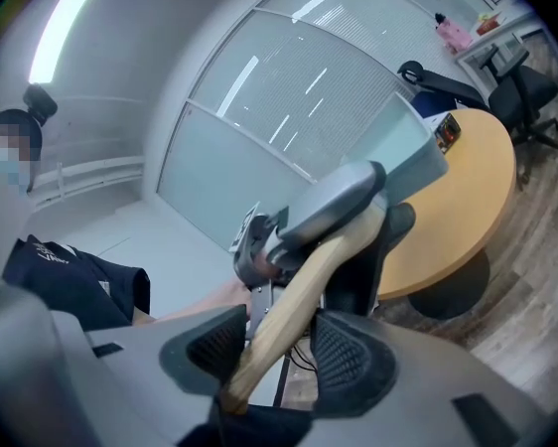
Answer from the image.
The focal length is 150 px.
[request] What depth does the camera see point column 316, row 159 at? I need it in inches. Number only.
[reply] 42.0
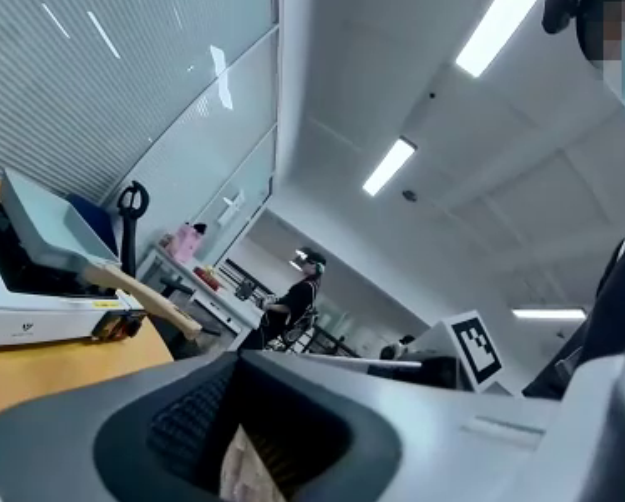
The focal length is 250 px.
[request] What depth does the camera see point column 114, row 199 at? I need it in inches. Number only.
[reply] 39.1
